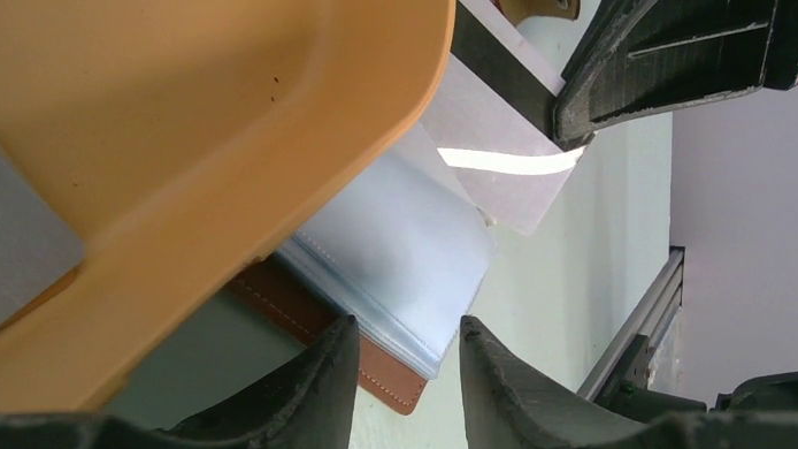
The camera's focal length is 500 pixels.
Q1. If you use the orange tray @ (x=186, y=111) as a reference, is the grey credit card @ (x=0, y=246) on the left or the right in the photo?
Options: left | right
A1. left

Q2. On the screen, to get to the orange tray @ (x=186, y=111), which vertical direction does the grey credit card @ (x=0, y=246) need to take?
Options: up | down
A2. up

Q3. Would the fingertips end up beyond the orange tray @ (x=186, y=111) if the gripper moved forward exactly 3 centimeters?
Options: Yes | No
A3. Yes

